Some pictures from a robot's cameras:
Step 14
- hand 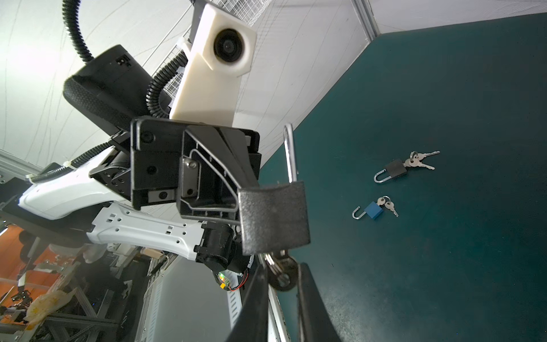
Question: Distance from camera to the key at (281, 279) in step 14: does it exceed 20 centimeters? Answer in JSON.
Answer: {"answer": false}

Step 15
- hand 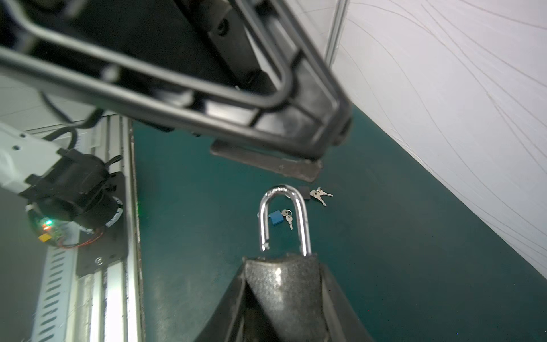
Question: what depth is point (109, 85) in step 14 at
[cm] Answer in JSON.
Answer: {"answer_cm": 16.2}

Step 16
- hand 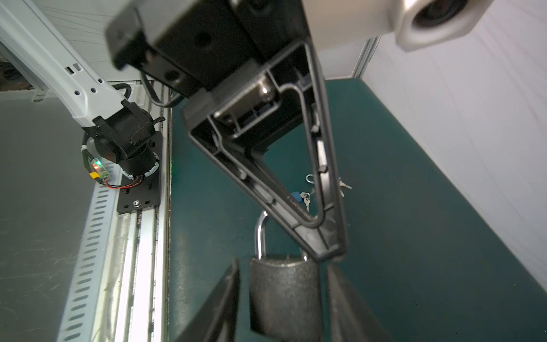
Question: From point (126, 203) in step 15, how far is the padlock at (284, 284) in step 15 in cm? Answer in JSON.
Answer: {"answer_cm": 46.9}

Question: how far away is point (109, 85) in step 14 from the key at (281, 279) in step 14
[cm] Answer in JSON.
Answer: {"answer_cm": 19.9}

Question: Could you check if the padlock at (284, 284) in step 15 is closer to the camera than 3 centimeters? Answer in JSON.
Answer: {"answer": false}

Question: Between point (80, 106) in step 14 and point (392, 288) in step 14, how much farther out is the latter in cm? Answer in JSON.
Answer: {"answer_cm": 10.8}

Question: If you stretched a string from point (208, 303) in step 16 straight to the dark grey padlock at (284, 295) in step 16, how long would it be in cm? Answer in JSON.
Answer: {"answer_cm": 2.9}

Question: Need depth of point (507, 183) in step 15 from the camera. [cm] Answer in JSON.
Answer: {"answer_cm": 42.3}

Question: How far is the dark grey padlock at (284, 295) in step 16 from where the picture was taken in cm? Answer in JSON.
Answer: {"answer_cm": 7.8}

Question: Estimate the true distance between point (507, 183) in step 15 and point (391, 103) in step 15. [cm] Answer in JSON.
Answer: {"answer_cm": 33.2}

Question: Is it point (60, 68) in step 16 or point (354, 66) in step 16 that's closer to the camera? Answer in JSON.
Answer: {"answer": "point (60, 68) in step 16"}

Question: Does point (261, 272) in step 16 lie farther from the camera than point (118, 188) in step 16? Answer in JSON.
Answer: {"answer": false}

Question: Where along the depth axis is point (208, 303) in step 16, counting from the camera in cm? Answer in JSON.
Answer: {"answer_cm": 6.8}

